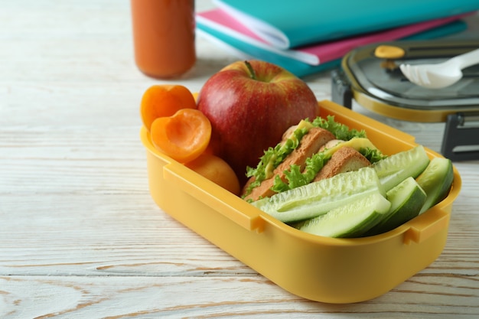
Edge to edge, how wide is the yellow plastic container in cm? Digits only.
11

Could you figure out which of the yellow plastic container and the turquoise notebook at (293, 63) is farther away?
turquoise notebook

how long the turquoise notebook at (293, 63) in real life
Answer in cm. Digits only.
25

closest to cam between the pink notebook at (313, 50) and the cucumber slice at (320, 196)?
cucumber slice

